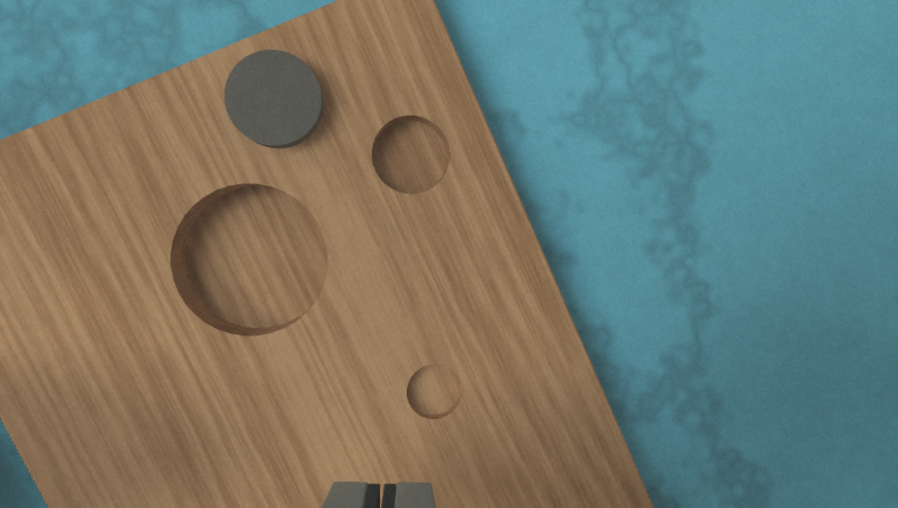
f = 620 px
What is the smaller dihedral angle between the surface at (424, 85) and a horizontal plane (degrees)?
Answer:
0°
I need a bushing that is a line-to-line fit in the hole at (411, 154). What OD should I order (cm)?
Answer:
2.1 cm
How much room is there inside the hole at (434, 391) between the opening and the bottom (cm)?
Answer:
0.4 cm
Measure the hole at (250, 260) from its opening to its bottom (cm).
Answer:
1.3 cm
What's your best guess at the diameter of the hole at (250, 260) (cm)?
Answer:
4.1 cm
